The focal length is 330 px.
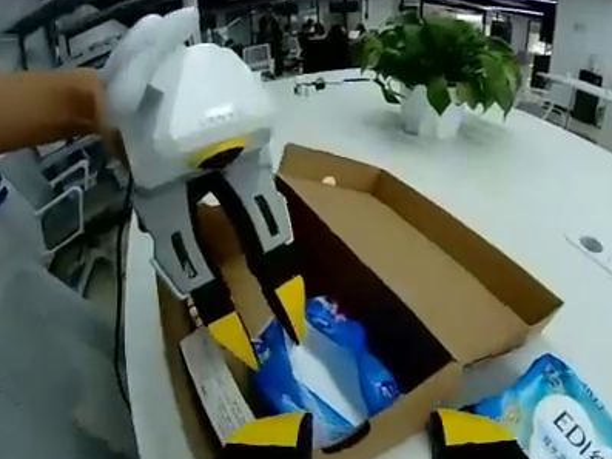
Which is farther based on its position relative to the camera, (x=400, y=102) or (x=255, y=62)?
(x=255, y=62)

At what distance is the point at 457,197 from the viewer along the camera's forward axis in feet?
1.504

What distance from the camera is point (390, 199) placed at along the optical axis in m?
0.417

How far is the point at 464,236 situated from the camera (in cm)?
31.7

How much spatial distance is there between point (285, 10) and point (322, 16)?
2.448 feet

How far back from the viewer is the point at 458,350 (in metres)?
0.165

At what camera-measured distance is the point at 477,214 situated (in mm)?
415

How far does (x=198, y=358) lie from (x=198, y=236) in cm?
9.0

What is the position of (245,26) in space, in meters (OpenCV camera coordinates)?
(-1.388, -4.053, 5.535)

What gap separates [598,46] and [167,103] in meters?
5.932

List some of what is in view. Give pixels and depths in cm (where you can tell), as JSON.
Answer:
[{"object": "small white carton", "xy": [218, 385], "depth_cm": 19.2}, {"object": "grey mesh chair", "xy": [14, 432]}, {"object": "potted plant", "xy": [438, 62], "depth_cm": 53.0}, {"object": "brown shoe box", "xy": [492, 285], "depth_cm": 28.2}]

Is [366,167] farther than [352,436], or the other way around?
[366,167]

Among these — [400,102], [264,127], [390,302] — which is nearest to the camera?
[264,127]

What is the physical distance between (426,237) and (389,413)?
253 mm

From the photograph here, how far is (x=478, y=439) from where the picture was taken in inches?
2.52

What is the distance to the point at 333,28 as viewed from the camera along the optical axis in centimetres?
559.6

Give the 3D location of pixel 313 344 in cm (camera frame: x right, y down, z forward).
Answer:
(0.4, 8.2, 22.4)

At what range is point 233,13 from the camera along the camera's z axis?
17.736ft
